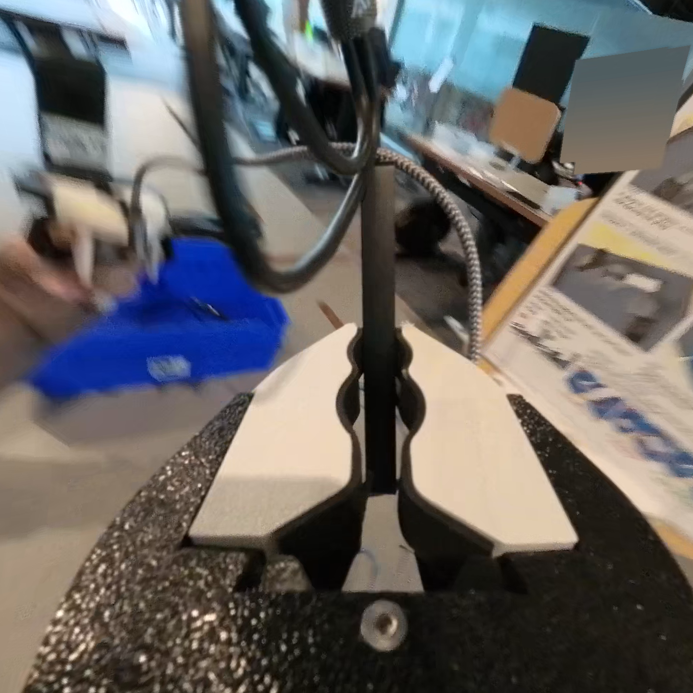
the blue bin located at 159,335 distance from lens (inches):
18.3
depth margin point 276,327 over the poster board located at 667,295 (inches):
7.7
estimated depth of the hub located at 378,271 (inches):
4.6
sensor-to-point 423,583 distance (inches):
16.3
point 292,3 observed depth (inches):
119.1
closest to lens, point 140,483 or point 240,11:
point 240,11
